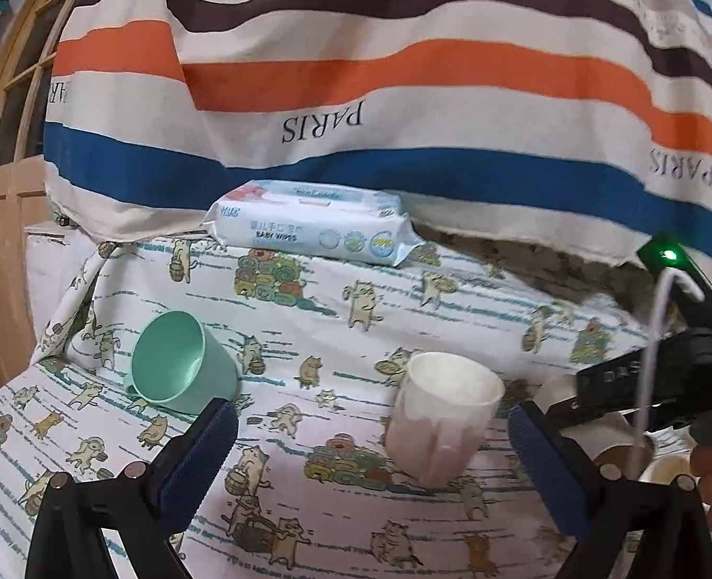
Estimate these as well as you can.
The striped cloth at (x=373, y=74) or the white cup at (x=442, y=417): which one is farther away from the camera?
The striped cloth
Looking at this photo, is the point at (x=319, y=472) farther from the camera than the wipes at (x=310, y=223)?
Nope
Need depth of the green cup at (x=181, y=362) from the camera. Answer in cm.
Approximately 28.6 cm
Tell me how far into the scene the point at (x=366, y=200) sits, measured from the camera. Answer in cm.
Approximately 32.7 cm
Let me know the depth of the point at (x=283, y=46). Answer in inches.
Approximately 10.9 in
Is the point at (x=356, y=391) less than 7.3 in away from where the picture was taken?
Nope
